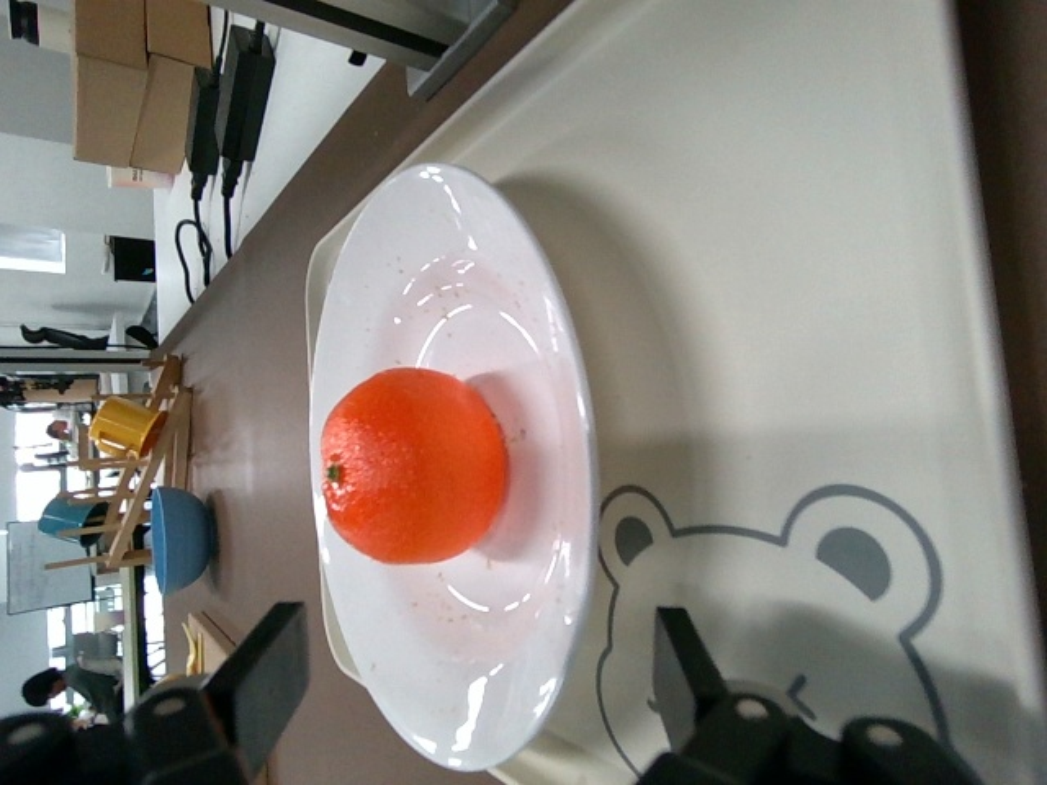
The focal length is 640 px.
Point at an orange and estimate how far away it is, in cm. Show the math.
Position in the image: (413, 448)
Endpoints: (413, 368), (413, 561)
Size in the image = 561 − 368 = 193 px
Actual size ≈ 6.9 cm
Distance = focal length × actual size ÷ size in the image = 640 × 6.9 ÷ 193 = 22.9 cm
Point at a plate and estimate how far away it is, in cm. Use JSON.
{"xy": [460, 645], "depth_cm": 26.6}
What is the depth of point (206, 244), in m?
0.779
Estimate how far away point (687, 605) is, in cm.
18.1
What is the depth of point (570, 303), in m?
0.222
